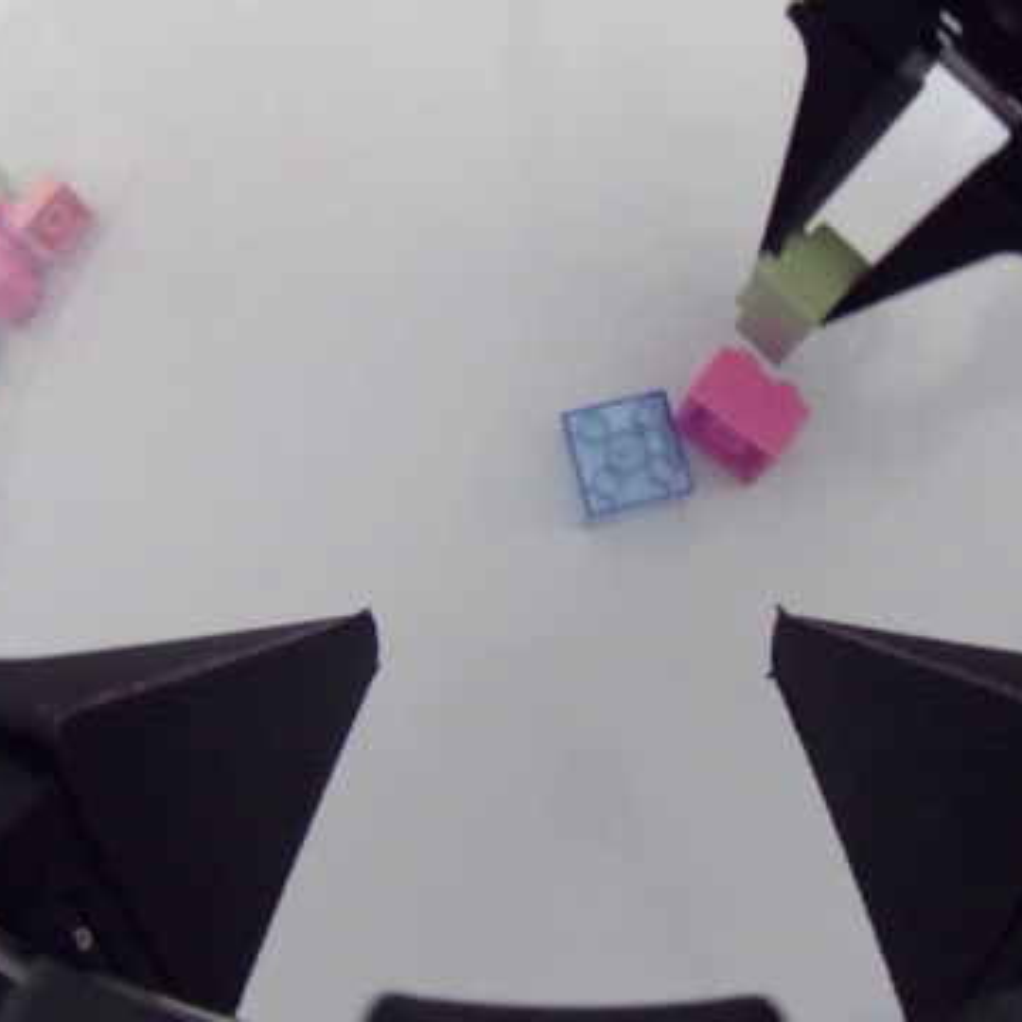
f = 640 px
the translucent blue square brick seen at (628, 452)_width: 0.031 metres.
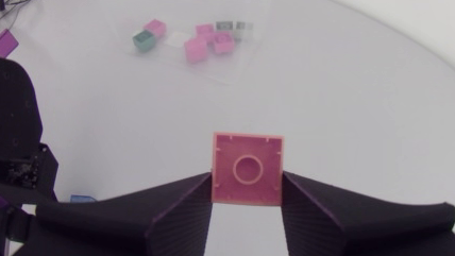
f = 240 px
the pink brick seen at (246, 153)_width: 0.029 metres.
